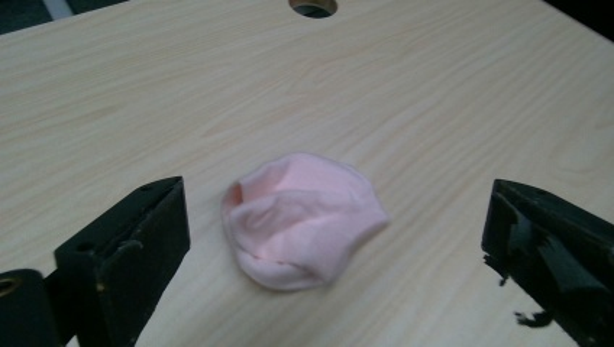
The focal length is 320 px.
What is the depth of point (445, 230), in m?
0.199
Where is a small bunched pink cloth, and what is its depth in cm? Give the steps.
Position in the image: (301, 219)
Edge pixels: (271, 162), (333, 280)
Size in pixels = sqrt((333 - 271)**2 + (280 - 162)**2) = 133 px
Physical size ~ 7.5 cm
Distance from the camera = focal length * physical size / size in pixels = 320 * 7.5 / 133 = 18.0 cm
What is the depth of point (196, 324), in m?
0.157
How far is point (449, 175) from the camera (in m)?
0.221
